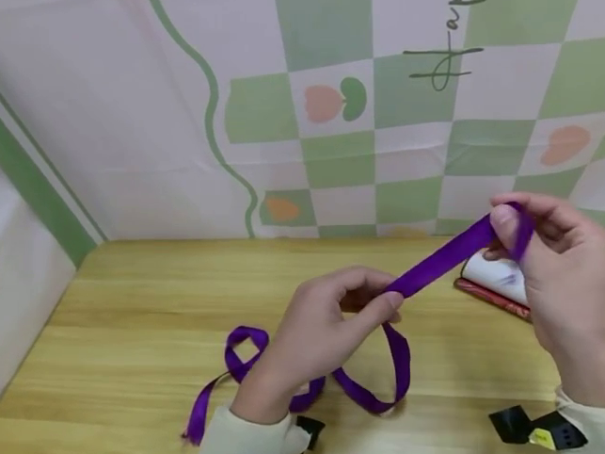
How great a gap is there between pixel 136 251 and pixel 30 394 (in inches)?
10.46

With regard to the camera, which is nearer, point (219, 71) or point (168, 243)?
point (219, 71)

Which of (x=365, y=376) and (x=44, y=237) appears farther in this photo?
(x=44, y=237)

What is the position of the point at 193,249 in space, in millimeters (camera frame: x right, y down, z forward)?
(-171, 41, 702)

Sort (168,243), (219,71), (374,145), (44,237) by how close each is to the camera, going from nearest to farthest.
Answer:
(219,71) → (374,145) → (44,237) → (168,243)

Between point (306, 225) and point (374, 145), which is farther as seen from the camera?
point (306, 225)

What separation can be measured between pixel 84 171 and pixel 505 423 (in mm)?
589

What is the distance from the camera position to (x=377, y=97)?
488mm

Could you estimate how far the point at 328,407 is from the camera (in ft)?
1.553

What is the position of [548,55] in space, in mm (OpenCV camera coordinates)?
(228, -175, 435)

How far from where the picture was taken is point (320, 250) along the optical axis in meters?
0.676

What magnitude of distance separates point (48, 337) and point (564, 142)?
2.272 feet

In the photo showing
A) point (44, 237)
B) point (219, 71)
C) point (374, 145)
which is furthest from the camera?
point (44, 237)

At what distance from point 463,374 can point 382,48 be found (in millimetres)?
382

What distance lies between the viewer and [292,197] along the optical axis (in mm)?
613

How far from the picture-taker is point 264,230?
0.695 meters

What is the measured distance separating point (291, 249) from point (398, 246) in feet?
0.518

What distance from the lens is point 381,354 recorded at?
52.0cm

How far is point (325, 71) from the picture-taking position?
1.526ft

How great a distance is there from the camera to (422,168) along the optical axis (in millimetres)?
561

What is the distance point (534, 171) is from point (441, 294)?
0.196 m

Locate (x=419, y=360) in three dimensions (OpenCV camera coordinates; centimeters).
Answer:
(13.4, 17.0, 50.3)

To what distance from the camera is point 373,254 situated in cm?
65.2
